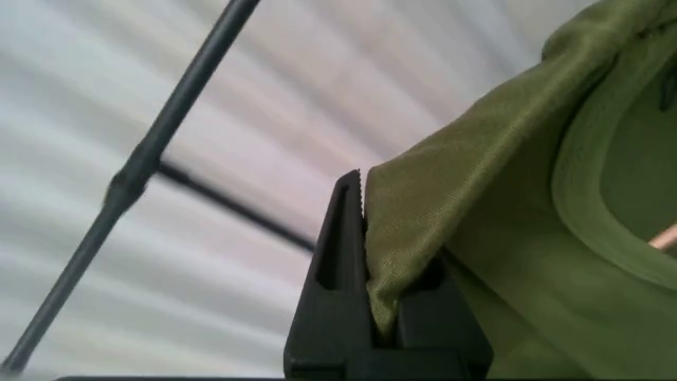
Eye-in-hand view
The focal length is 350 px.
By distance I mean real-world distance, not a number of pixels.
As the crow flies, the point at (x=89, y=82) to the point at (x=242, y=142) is 40.6 cm.
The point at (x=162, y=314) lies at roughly 114.3 cm from the camera.
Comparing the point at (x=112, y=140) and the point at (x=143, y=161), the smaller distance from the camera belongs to the point at (x=143, y=161).
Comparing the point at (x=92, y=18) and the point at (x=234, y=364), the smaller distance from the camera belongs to the point at (x=92, y=18).
